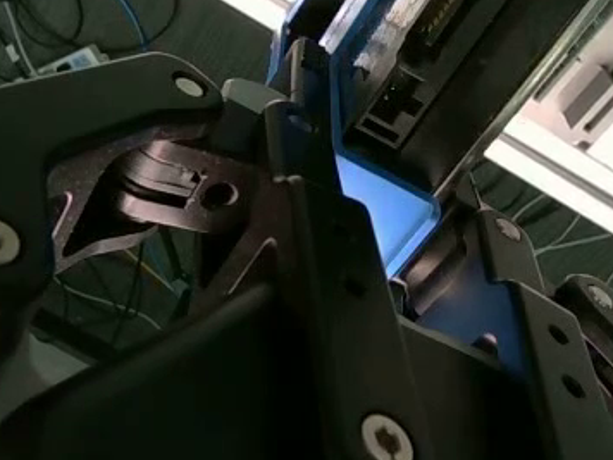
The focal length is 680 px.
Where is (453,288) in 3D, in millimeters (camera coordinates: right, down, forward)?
(27, 11, 127)

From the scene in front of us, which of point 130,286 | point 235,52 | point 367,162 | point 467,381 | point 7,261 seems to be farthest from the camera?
point 130,286

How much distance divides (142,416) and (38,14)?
1.41 meters

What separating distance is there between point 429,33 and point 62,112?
74 mm

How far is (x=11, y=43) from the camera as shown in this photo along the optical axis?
134.0 centimetres

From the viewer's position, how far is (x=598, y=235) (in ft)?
4.80

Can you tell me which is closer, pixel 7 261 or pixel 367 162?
pixel 7 261

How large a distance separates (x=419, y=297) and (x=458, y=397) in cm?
5.0

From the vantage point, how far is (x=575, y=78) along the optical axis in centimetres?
38.6

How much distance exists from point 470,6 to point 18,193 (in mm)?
90

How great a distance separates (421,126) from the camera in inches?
5.42

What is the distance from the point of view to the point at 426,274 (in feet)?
0.46

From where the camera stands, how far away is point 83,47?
1330 millimetres

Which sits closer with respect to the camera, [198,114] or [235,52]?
[198,114]

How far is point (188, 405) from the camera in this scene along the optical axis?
6.9cm

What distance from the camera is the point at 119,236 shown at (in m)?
0.12

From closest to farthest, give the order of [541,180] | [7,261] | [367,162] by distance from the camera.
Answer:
[7,261] → [367,162] → [541,180]

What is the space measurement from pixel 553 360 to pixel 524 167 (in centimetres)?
36.4

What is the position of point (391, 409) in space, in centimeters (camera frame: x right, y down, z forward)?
(0.9, 1.9, 7.4)

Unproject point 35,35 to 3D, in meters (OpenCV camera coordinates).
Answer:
(-0.544, -0.390, 1.325)

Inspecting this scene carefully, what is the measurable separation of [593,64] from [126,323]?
1.56 meters

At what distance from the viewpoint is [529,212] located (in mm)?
1447

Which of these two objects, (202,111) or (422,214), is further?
(422,214)
